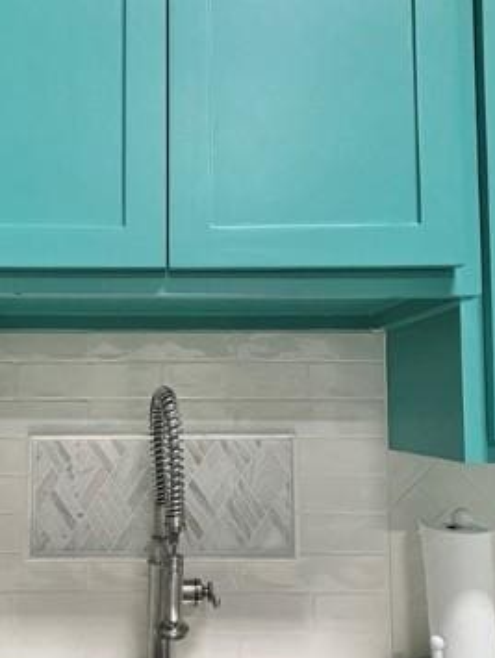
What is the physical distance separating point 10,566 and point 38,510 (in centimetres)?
11

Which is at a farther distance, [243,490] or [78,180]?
[243,490]

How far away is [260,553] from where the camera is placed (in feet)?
3.83

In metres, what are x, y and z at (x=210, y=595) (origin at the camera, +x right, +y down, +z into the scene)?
(-0.06, 0.42, 1.02)

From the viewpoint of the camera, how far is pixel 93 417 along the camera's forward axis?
45.5 inches

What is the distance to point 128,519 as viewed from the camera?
114 centimetres

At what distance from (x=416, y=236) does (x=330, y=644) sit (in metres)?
0.72

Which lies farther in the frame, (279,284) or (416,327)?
(416,327)

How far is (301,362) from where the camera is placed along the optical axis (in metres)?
1.22

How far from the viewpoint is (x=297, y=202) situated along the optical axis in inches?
35.6

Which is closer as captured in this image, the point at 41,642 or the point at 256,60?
the point at 256,60

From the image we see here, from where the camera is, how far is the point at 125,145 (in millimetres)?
881

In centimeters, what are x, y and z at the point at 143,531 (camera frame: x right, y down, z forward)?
(-19, 36, 114)

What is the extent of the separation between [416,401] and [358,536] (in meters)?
0.27

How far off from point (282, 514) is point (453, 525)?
0.28 meters

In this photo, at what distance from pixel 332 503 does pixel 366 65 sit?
71 centimetres

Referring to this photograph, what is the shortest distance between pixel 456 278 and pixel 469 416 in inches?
7.4

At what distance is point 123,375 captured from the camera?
1173mm

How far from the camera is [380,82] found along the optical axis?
3.08ft

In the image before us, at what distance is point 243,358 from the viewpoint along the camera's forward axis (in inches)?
47.5

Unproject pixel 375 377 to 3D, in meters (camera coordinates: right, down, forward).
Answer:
(0.22, 0.09, 1.24)
